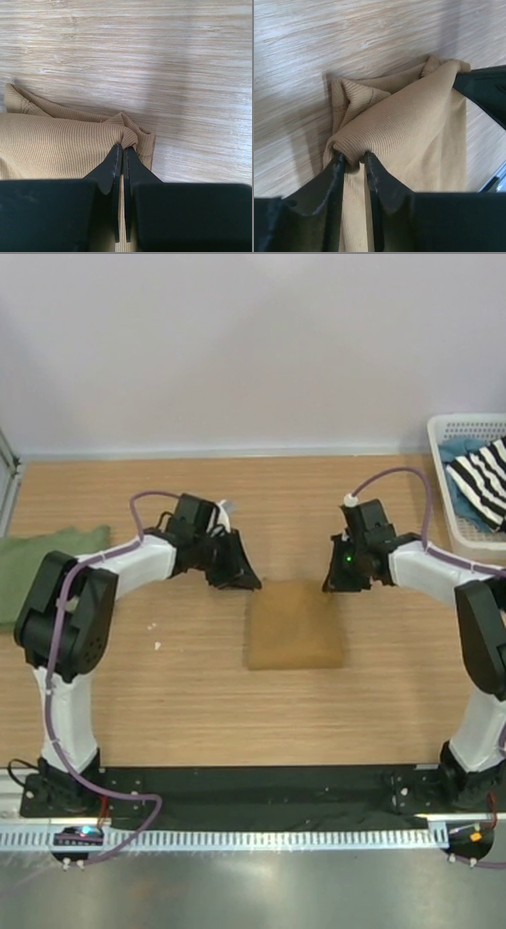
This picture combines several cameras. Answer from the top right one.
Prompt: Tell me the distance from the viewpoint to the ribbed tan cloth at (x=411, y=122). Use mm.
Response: approx. 173 mm

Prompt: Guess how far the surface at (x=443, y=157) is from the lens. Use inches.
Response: approx. 10.5 in

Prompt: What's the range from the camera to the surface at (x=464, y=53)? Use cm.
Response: approx. 27.7 cm

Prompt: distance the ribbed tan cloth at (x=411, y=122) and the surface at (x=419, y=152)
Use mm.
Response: approx. 48 mm

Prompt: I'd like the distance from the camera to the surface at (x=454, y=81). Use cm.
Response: approx. 22.6 cm

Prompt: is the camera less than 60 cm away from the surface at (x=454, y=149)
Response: yes

